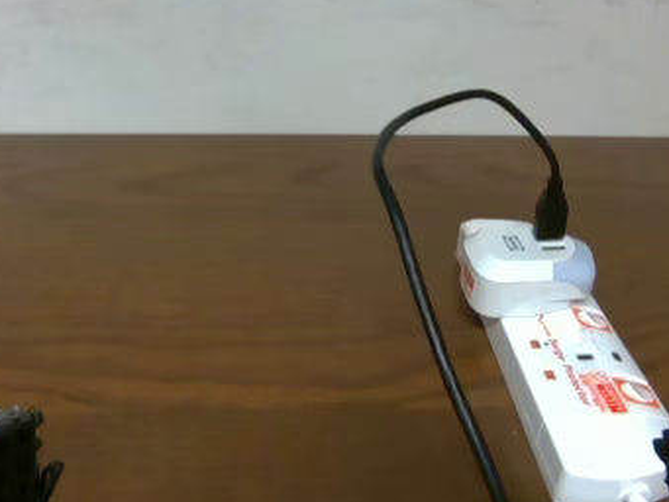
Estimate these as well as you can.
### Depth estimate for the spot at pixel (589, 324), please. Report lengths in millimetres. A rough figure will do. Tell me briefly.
Close to 345 millimeters.

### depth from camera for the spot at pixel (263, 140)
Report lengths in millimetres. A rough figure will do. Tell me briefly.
598 millimeters.

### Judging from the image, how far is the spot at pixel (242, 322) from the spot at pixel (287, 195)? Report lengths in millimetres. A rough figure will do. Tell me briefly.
That's roughly 157 millimeters.

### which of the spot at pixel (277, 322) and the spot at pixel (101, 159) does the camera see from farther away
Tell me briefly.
The spot at pixel (101, 159) is the farther one.

